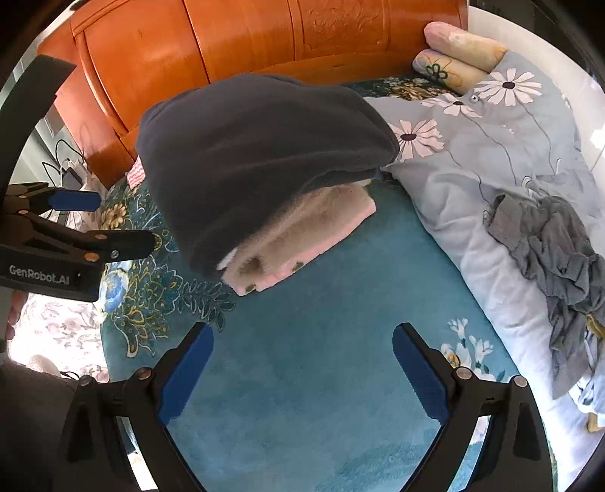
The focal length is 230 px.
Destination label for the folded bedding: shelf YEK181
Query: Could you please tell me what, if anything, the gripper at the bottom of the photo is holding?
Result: The gripper at the bottom is open and isn't holding anything.
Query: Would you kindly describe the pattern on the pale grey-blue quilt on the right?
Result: It has large daisy-like flowers with pale petals, dark centres and thin stems.
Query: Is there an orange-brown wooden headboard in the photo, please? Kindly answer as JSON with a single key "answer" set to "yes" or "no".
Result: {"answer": "yes"}
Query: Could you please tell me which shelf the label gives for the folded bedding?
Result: Shelf YEK181
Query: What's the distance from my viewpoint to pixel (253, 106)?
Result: around 17.2 centimetres
